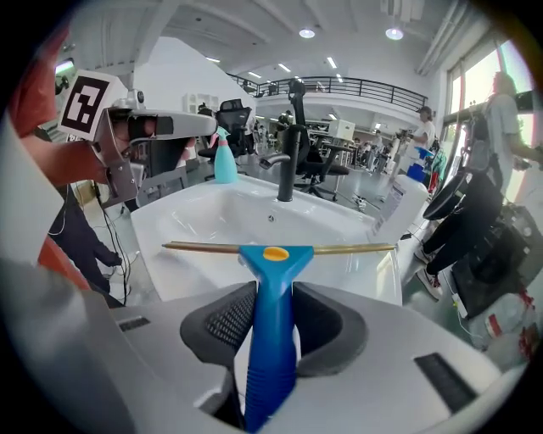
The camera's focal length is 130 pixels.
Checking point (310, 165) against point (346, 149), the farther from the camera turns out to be point (310, 165).
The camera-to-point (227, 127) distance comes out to 1.622 meters.
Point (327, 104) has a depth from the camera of 4.259 meters.
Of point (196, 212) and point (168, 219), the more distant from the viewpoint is point (196, 212).
